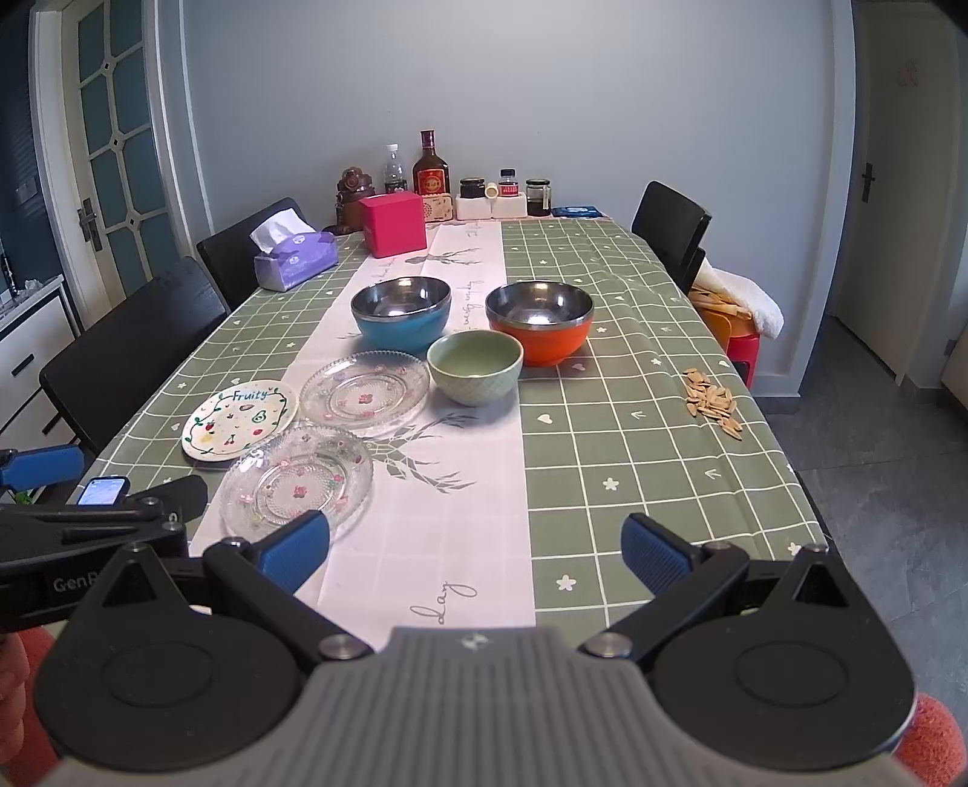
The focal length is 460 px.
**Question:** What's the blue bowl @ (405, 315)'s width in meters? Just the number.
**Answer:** 0.115

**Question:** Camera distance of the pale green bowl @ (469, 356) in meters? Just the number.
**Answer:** 0.506

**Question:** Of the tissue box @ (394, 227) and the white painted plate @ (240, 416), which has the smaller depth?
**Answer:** white painted plate

